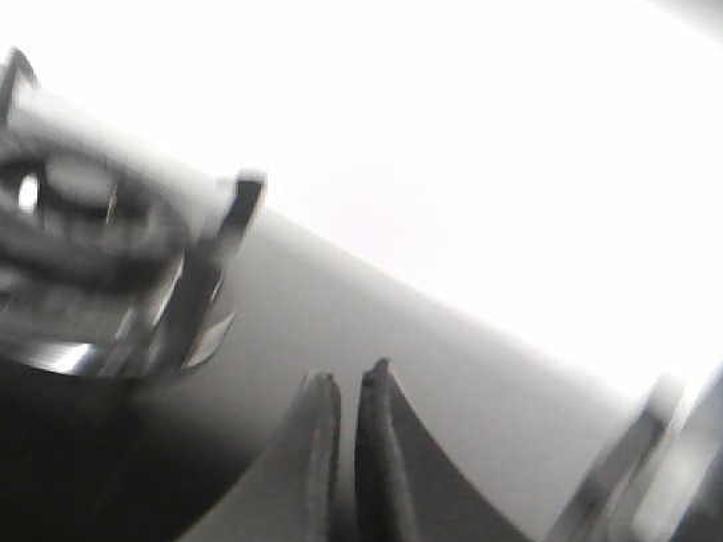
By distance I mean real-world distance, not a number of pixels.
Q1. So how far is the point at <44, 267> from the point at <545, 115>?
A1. 448 millimeters

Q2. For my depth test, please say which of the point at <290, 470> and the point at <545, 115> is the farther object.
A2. the point at <545, 115>

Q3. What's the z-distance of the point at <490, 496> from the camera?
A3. 338 millimeters

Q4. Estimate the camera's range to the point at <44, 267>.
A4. 269 millimeters

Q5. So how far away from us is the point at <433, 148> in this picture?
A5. 582 millimeters

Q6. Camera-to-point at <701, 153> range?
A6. 594 millimeters

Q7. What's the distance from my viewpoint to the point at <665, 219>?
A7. 615 millimeters

